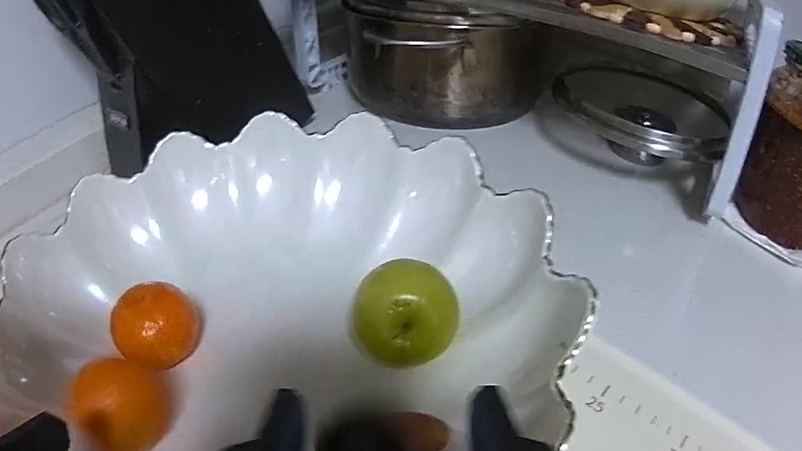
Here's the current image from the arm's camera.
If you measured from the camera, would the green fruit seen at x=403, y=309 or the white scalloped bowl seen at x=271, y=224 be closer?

The green fruit.

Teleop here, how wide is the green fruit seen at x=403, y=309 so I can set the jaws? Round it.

5 cm.

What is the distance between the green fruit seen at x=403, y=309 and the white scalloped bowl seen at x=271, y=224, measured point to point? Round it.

12 cm.

